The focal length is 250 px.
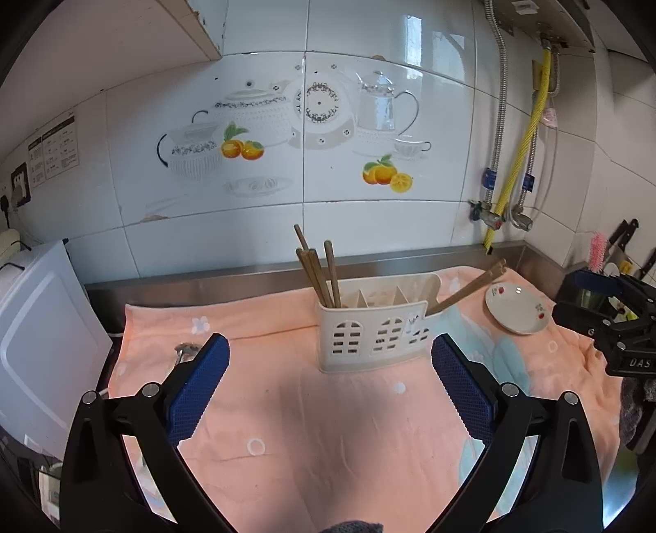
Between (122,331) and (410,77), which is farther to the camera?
(122,331)

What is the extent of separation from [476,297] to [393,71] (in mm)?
515

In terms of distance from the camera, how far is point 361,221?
445 mm

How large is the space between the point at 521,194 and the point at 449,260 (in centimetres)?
25.7

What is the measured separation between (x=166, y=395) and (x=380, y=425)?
32.6 cm

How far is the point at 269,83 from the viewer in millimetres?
287

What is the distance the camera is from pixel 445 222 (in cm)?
49.4

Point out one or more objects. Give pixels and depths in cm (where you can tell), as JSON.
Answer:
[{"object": "small white plate", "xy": [518, 308], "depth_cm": 49.1}, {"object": "white appliance", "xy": [37, 340]}, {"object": "cream utensil holder", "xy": [371, 332], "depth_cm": 33.9}, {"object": "pink towel", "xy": [312, 414], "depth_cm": 31.5}]

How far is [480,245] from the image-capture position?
546 millimetres

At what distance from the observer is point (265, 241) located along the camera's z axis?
1.378 feet

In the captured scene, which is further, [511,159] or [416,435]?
[511,159]

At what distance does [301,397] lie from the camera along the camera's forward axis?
0.339 meters

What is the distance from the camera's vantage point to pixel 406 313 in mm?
328

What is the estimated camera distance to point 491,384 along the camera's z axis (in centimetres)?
6.8

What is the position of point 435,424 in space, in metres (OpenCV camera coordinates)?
(0.155, 0.236, 0.294)

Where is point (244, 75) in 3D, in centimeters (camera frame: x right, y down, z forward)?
(-12.2, -27.1, 27.0)

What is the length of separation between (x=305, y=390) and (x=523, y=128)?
0.725 meters
